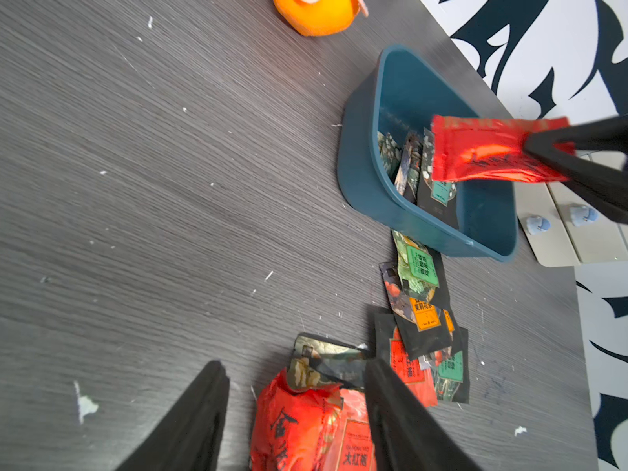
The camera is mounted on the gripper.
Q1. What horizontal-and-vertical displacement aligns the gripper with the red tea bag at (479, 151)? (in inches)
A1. 6.0 in to the right / 1.8 in up

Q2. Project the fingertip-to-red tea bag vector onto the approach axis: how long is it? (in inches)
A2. 6.0 in

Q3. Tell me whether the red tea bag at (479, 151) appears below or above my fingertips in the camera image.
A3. above

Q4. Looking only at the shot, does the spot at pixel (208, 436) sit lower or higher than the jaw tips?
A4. lower

